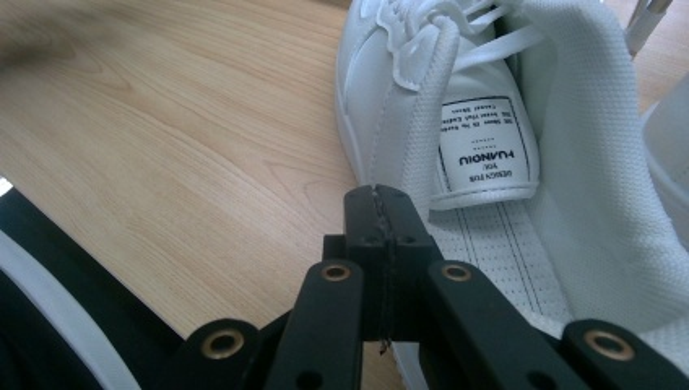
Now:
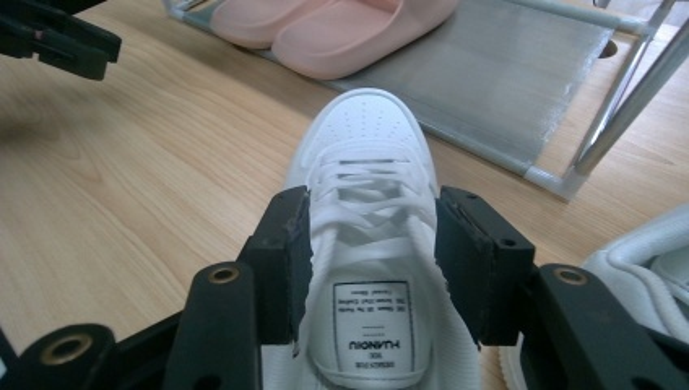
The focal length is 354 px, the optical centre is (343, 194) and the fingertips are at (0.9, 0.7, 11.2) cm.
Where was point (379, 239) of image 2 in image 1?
[485, 41]
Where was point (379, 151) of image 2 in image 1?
out of view
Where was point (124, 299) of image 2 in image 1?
[182, 189]
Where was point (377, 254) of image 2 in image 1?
[484, 58]
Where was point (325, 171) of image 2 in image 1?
[401, 2]
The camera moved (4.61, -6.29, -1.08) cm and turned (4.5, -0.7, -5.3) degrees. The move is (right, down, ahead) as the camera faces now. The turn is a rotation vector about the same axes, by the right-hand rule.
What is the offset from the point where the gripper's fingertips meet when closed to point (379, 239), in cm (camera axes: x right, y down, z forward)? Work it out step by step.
Match in image 1: (485, 41)
Lens distortion: small
Without the rotation = (485, 41) rotated by (-4.5, 0.7, 5.3) degrees = (498, 86)
Shift in y = 86 - 239 = -153 px
Pixels from centre = 86 - 194 = -108 px
Depth = (focal length * move down - pixels from centre * move ahead) / shift = (354 * (-6.29) - (-108) * (-1.08)) / (-153) = (-2226.66 - 116.64) / (-153) = -2343.3 / (-153) = 15.3 cm
Right of the camera = (x - centre x) * depth / focal length = (379 - 343) * 15.3 / 354 = 1.6 cm
Down from the camera = (y - centre y) * depth / focal length = (239 - 194) * 15.3 / 354 = 1.9 cm
From the fingertips = (right, down, depth) - fingertips = (1.6, 1.9, 15.3) - (0.9, 0.7, 11.2) = (0.7, 1.2, 4.1) cm
Would closing now pinch that exact spot? no
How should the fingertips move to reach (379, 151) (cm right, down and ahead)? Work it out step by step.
Match in image 1: out of view, so can't triangulate
Estimated depth ≈ 19.4 cm
Right of the camera = (x - centre x) * depth / focal length = (379 - 343) * 19.4 / 354 = 2.0 cm
Down from the camera = (y - centre y) * depth / focal length = (151 - 194) * 19.4 / 354 = -2.4 cm
From the fingertips = (right, down, depth) - fingertips = (2.0, -2.4, 19.4) - (0.9, 0.7, 11.2) = (1.1, -3.1, 8.2) cm
Would closing now pinch that exact spot? no
